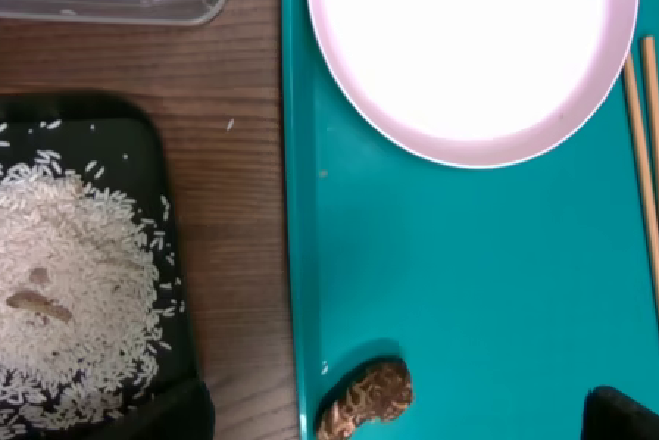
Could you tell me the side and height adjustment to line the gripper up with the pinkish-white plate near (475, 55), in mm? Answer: right 45 / up 44
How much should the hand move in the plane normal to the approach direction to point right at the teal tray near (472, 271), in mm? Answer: right 47 / down 85
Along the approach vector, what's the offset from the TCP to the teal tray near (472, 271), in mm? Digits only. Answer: 196
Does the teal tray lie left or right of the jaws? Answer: right
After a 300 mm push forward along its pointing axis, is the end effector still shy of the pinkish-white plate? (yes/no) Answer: no
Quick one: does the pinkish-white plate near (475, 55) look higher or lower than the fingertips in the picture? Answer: higher
